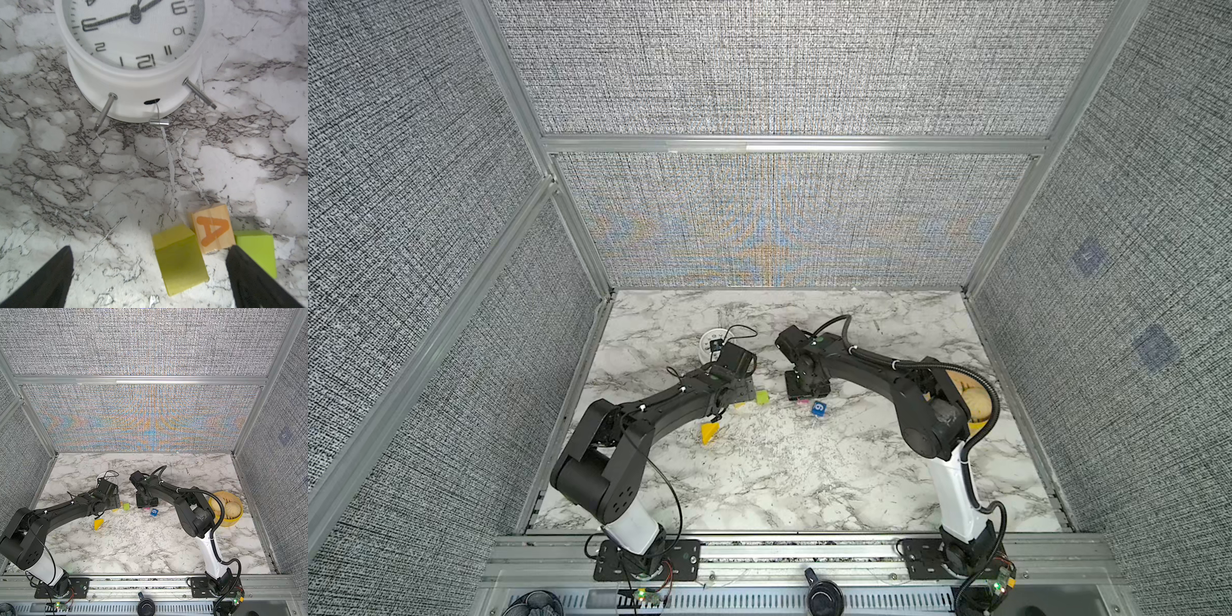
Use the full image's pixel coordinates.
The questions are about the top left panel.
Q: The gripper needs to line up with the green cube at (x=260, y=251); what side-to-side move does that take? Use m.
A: 0.088 m right.
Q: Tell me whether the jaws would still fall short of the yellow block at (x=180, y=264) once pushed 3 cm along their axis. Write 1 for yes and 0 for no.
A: 0
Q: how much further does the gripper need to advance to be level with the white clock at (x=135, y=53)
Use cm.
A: Approximately 7.3 cm.
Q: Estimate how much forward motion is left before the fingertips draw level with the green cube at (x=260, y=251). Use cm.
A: Approximately 2.7 cm.
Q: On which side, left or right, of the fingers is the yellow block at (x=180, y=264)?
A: Right.
